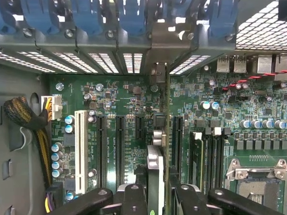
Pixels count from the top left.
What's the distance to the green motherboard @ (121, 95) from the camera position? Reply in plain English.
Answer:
The z-distance from the camera to the green motherboard @ (121, 95) is 20.7 cm.
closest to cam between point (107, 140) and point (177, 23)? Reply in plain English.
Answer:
From the camera's viewpoint, the closer of point (107, 140) and point (177, 23) is point (177, 23).
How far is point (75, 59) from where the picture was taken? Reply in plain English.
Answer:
The distance between the lens and point (75, 59) is 13.0 cm.
